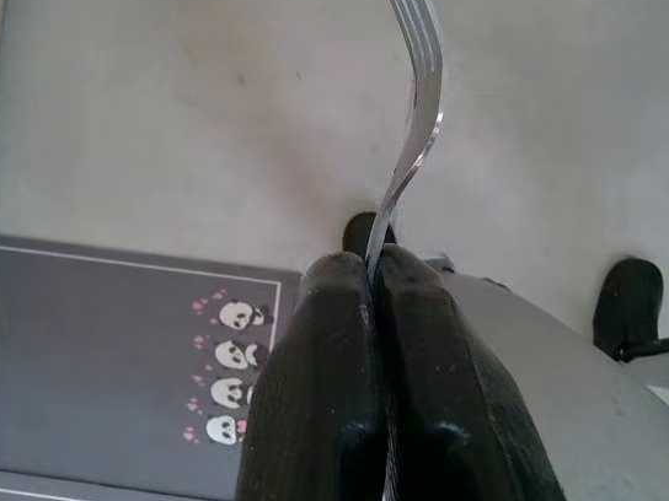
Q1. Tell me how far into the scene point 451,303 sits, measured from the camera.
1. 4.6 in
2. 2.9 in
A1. 2

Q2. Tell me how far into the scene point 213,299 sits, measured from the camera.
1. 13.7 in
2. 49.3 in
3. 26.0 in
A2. 3

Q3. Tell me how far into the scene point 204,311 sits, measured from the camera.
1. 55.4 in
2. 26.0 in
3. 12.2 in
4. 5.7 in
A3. 2

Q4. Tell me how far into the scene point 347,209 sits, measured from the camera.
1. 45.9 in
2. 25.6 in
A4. 2

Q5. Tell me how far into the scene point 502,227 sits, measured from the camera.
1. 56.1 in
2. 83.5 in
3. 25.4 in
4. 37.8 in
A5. 3

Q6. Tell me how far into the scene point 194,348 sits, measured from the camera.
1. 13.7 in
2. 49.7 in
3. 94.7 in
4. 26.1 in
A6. 4

